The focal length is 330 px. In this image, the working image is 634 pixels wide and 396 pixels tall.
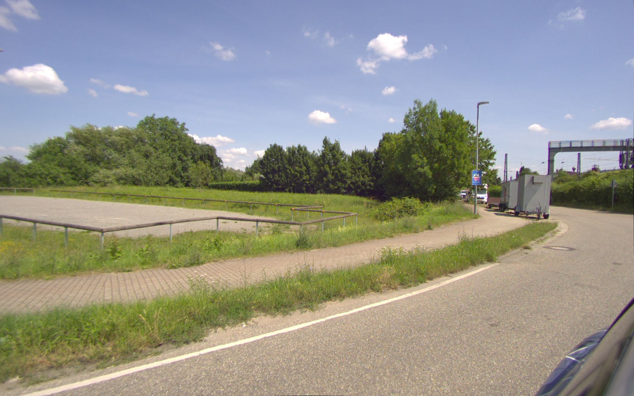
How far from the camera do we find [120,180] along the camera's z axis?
61695 mm

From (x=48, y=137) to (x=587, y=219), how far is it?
82974 mm

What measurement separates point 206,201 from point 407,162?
22821 millimetres

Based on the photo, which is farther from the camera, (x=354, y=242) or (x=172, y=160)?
(x=172, y=160)

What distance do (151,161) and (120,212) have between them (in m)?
51.1

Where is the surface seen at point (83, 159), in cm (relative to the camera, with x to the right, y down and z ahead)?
(-4345, -639, 6204)

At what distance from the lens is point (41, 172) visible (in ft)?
182

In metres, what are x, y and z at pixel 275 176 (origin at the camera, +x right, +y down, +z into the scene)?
(-7.85, -3.54, 68.56)

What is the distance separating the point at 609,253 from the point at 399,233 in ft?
19.6

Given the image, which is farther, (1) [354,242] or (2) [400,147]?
(2) [400,147]

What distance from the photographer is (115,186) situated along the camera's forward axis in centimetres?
5517

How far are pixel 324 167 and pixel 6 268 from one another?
4927 centimetres

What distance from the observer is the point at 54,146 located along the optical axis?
6206cm

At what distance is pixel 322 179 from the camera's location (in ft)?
181

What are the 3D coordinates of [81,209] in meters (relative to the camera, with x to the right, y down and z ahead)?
(-19.55, 1.24, 27.74)

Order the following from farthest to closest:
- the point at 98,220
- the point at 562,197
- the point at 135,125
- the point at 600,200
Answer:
the point at 135,125 → the point at 562,197 → the point at 600,200 → the point at 98,220

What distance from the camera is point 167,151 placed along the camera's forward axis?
79.8 meters

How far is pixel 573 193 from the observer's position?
38528 mm

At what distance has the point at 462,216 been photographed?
57.8ft

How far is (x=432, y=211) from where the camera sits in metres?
20.4

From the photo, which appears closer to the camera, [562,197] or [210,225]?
[210,225]

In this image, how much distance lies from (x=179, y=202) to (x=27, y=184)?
3462cm

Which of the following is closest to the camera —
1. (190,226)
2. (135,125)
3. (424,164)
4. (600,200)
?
(190,226)
